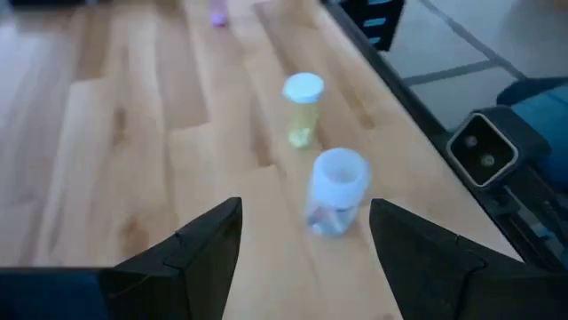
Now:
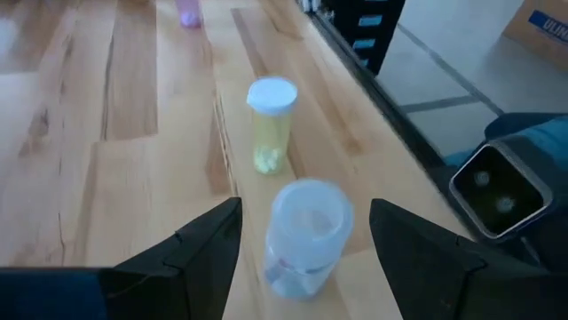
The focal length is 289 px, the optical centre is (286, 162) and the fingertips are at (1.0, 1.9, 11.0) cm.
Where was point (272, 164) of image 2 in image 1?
[305, 140]
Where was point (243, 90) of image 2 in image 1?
[274, 79]
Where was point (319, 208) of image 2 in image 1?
[345, 167]
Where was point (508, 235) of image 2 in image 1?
[491, 183]
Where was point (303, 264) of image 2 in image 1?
[334, 205]
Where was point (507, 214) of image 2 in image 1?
[490, 168]
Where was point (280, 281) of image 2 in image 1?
[317, 223]
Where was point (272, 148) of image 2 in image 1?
[303, 128]
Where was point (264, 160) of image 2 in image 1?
[298, 137]
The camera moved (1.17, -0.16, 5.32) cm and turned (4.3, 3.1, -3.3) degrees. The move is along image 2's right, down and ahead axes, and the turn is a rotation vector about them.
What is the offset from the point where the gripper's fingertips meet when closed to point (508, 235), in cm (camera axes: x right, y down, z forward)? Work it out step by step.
Match in image 1: (491, 183)
Lens distortion: small
Corrected for the turn = (491, 183) rotated by (-4.3, -3.1, 3.3) degrees = (468, 215)
Parallax in x = 468 - 508 = -40 px
Pixels from centre = 468 - 286 = 182 px
Depth = (focal length * move right - pixels from centre * move ahead) / parallax = (289 * 1.17 - 182 * 5.32) / (-40) = (338.13 - 968.24) / (-40) = -630.11 / (-40) = 15.8 cm
Right of the camera ≈ 12.3 cm
Down from the camera ≈ 4.0 cm
Offset = (right, down, depth) - fingertips = (12.3, 4.0, 15.8) - (1.0, 1.9, 11.0) = (11.3, 2.1, 4.8) cm
If I closed now, would that point be between the fingertips? no
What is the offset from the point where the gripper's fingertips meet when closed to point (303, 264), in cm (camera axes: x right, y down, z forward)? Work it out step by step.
Match in image 1: (334, 205)
Lens distortion: small
Corrected for the turn = (334, 205) rotated by (-4.3, -3.1, 3.3) degrees = (315, 229)
Parallax in y = 229 - 264 = -35 px
Pixels from centre = 229 - 162 = 67 px
Depth = (focal length * move down - pixels from centre * move ahead) / parallax = (289 * (-0.16) - 67 * 5.32) / (-35) = (-46.24 - 356.44) / (-35) = -402.68 / (-35) = 11.5 cm
Right of the camera = (x - centre x) * depth / focal length = (303 - 286) * 11.5 / 289 = 0.7 cm
Down from the camera = (y - centre y) * depth / focal length = (264 - 162) * 11.5 / 289 = 4.1 cm
Offset = (right, down, depth) - fingertips = (0.7, 4.1, 11.5) - (1.0, 1.9, 11.0) = (-0.3, 2.2, 0.5) cm
If I closed now, would that point be between the fingertips? no
